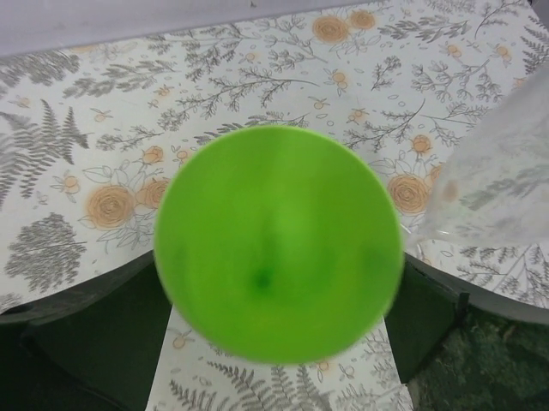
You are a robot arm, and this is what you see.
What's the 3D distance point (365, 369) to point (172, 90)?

11.9 inches

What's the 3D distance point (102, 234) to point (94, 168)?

2.5 inches

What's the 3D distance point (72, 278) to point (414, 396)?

10.1 inches

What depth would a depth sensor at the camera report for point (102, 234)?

10.8 inches

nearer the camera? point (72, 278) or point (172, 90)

point (72, 278)

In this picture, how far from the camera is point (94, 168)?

11.6 inches

